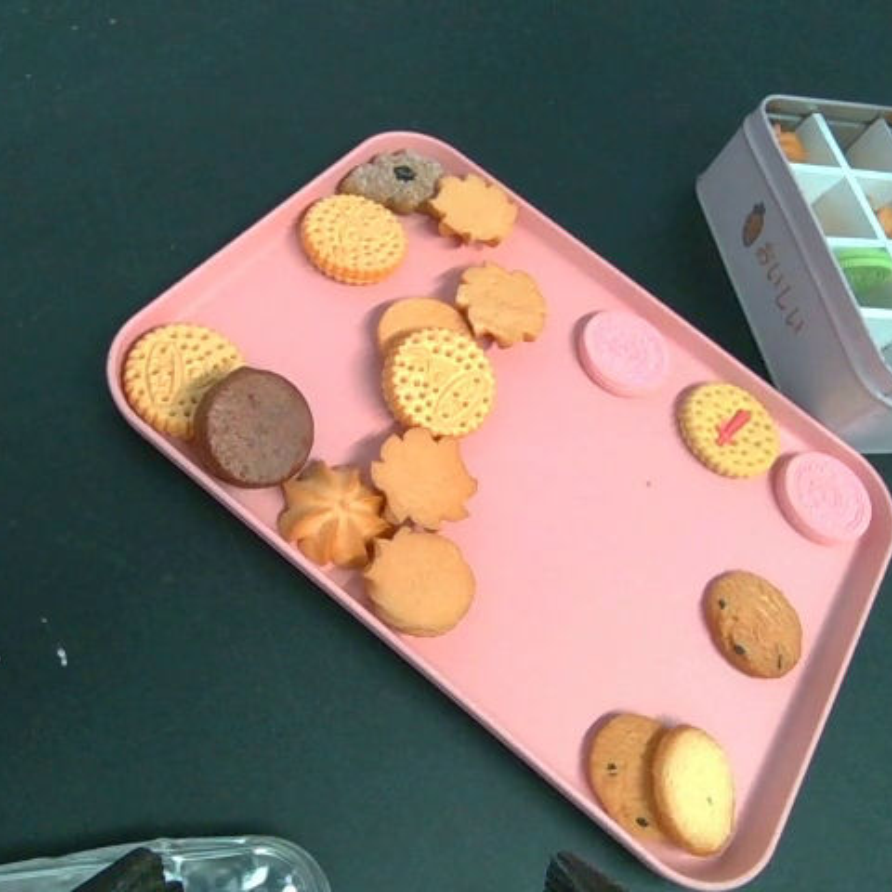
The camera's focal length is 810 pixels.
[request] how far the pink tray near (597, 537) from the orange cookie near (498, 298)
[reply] 11.3 cm
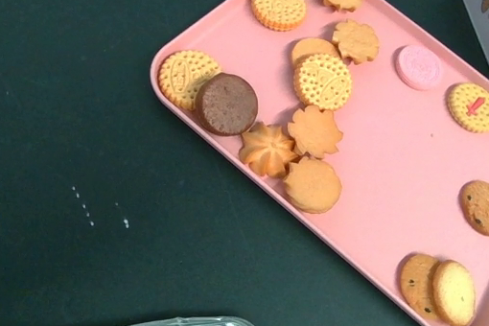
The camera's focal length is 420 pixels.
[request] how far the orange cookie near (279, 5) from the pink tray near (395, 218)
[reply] 19.8 cm
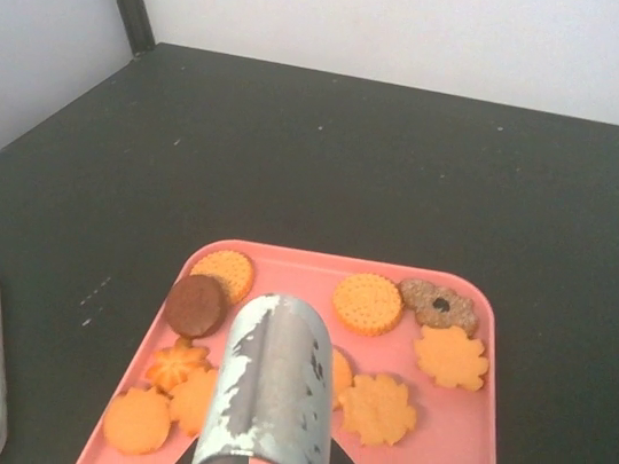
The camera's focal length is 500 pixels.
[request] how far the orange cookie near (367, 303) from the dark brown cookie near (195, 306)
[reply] 11.7 cm
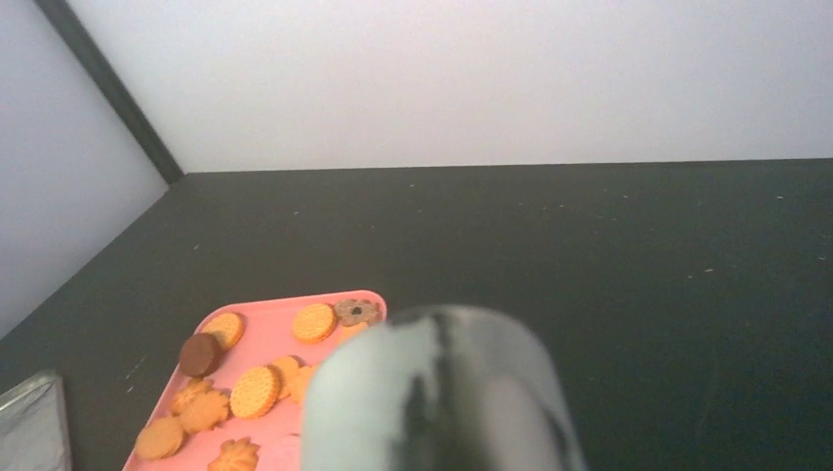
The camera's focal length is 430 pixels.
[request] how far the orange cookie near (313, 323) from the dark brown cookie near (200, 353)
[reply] 11.5 cm
